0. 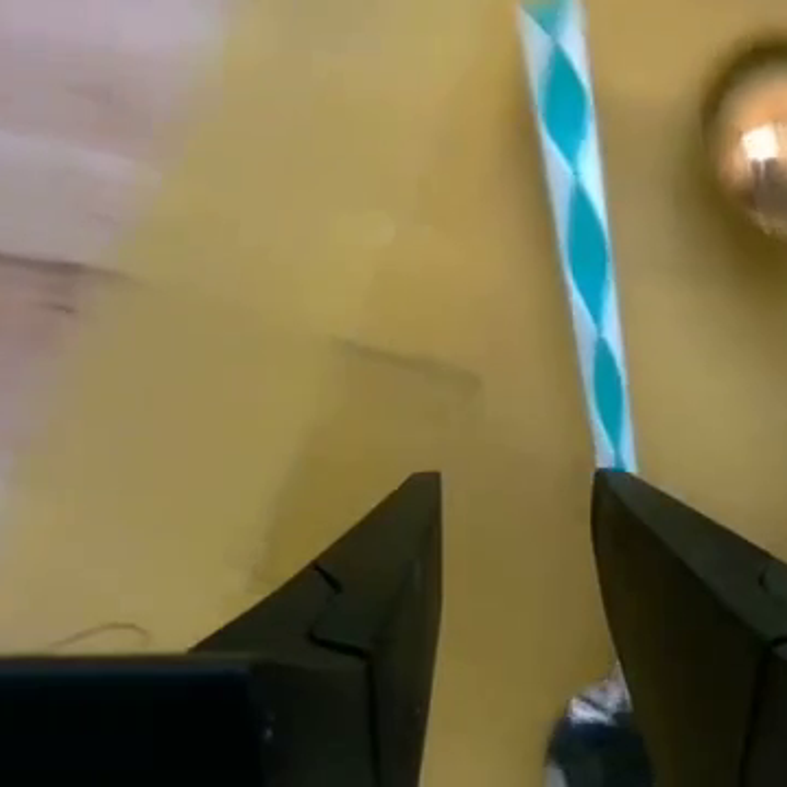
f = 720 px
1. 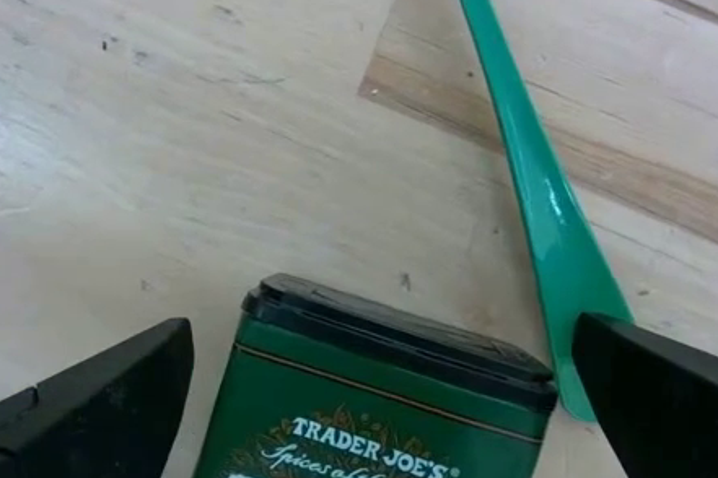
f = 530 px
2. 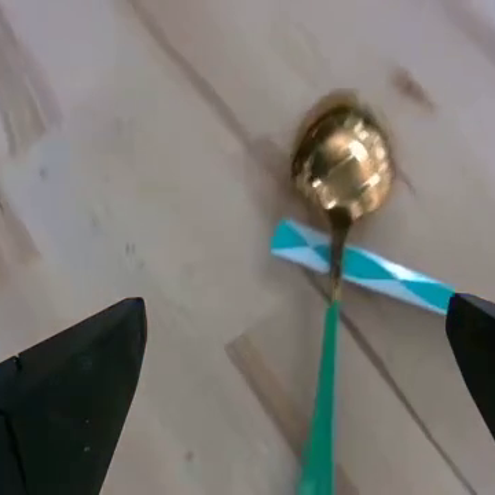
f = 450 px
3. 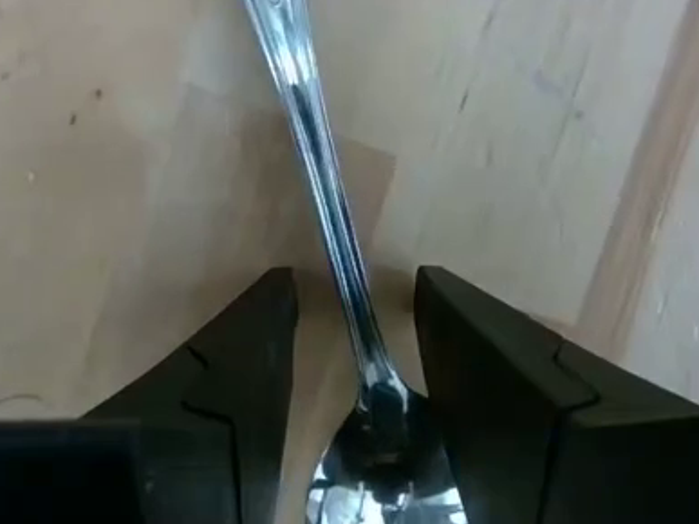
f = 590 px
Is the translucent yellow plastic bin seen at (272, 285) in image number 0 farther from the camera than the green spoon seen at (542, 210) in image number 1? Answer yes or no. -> Yes.
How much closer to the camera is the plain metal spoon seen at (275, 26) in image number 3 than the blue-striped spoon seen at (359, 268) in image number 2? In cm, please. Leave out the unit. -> 6.3
